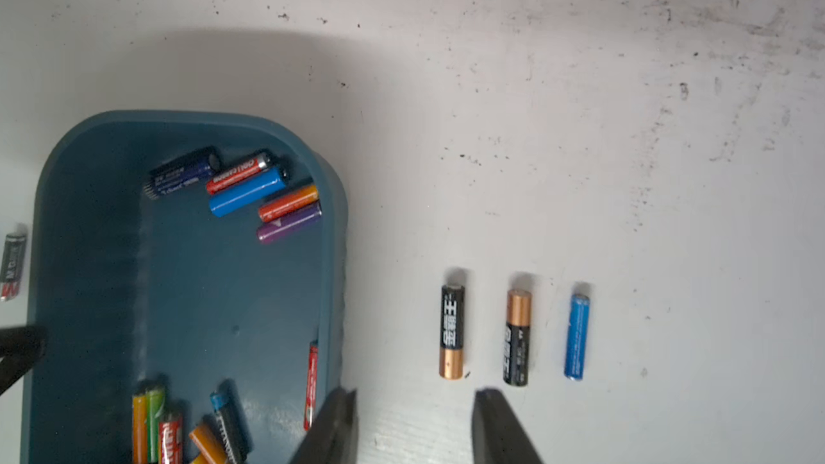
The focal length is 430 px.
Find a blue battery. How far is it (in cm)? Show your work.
Location: (264, 183)
Endpoints: (210, 209), (284, 175)
Size in pixels = √((284 − 210)² + (209 − 175)²) = 81 px
Actual size ≈ 5.0 cm
Depth = focal length × actual size / size in pixels = 430 × 5.0 / 81 = 26.5 cm
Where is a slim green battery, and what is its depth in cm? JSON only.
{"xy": [153, 392], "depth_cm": 27.7}
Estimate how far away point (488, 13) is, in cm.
25.9
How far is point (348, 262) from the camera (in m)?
0.269
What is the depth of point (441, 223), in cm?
26.1
